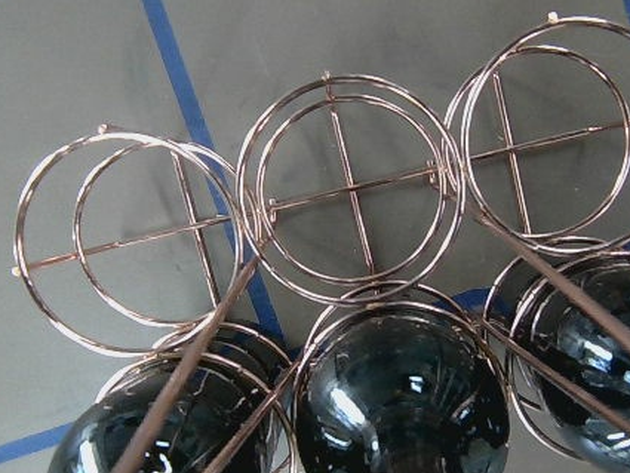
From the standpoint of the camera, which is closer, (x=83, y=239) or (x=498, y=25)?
(x=498, y=25)

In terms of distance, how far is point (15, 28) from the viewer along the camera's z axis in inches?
14.85

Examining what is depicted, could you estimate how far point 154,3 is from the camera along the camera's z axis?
1.215 ft

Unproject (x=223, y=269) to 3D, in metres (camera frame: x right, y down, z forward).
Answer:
(-0.050, 0.018, 0.382)

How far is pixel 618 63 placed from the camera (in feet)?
1.167

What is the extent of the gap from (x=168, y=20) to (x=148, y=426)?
0.236 meters

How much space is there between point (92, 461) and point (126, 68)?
0.735 ft

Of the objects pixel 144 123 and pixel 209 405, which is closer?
pixel 209 405

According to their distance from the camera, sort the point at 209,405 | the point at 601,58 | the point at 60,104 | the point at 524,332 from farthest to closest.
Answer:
the point at 60,104
the point at 601,58
the point at 524,332
the point at 209,405

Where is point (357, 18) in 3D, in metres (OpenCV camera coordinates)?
(0.023, -0.114, 0.363)

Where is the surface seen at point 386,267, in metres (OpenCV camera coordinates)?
(0.039, 0.017, 0.375)

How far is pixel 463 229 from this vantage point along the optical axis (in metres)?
0.369

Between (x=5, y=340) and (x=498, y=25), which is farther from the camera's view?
(x=5, y=340)

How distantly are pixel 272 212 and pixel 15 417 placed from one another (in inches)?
7.44

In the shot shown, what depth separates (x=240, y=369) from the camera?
0.271 metres

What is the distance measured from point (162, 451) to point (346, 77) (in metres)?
0.216

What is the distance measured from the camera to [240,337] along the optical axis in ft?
1.060

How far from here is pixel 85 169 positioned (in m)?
0.383

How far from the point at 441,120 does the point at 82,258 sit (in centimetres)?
19.4

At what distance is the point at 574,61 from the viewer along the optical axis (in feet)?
1.172

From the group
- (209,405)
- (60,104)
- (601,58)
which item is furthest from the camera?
(60,104)

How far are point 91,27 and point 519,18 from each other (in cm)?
22.4

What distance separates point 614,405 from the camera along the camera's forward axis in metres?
0.203
